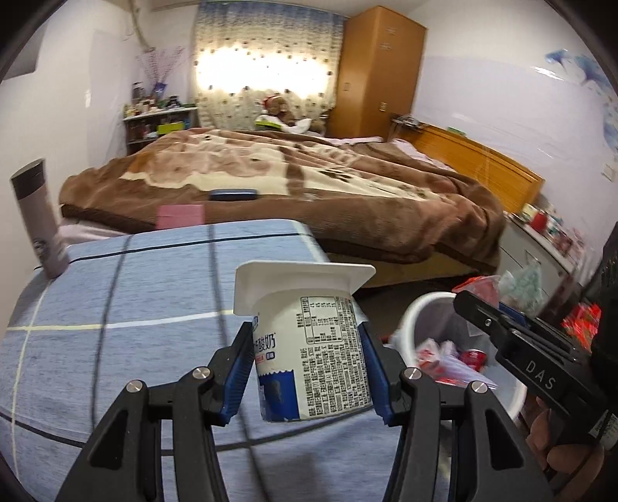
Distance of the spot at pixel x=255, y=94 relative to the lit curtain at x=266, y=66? 0.35 metres
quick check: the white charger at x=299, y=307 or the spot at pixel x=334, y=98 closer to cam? I can't tell, because I don't see any white charger.
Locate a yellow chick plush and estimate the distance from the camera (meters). The camera can't see the yellow chick plush from here.
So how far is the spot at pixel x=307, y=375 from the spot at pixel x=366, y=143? 1.95 metres
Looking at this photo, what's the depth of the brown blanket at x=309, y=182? 0.80 metres
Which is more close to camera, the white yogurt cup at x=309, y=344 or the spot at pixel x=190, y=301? The white yogurt cup at x=309, y=344
